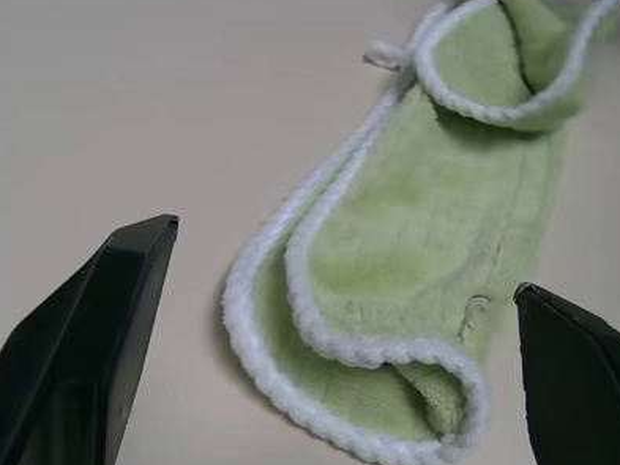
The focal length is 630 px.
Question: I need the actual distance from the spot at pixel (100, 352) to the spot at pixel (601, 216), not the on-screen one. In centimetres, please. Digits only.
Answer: 32.1

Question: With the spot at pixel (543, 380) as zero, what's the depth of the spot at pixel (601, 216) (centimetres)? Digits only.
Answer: 23.0

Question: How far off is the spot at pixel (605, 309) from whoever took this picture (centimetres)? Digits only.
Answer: 29.7

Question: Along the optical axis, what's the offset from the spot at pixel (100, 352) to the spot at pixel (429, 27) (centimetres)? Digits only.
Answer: 31.0

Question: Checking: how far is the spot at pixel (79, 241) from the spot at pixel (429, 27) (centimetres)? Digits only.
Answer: 25.2

